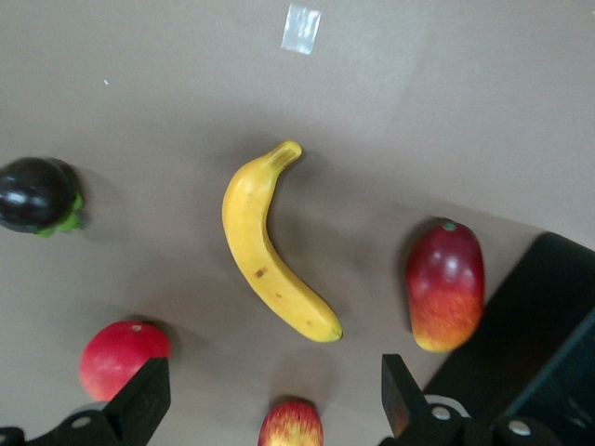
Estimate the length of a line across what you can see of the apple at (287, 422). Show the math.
Physical span: about 5.9 cm
Edges: (263, 422), (321, 422)
Span in pixels = 321 - 263 = 58 px
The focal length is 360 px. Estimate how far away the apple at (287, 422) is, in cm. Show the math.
Distance from the camera = focal length * physical span / span in pixels = 360 * 5.9 / 58 = 36.6 cm
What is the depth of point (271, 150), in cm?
30.3
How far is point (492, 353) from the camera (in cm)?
30.6
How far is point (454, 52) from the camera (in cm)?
27.0
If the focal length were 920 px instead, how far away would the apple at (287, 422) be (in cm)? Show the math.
Distance from the camera = focal length * physical span / span in pixels = 920 * 5.9 / 58 = 93.6 cm
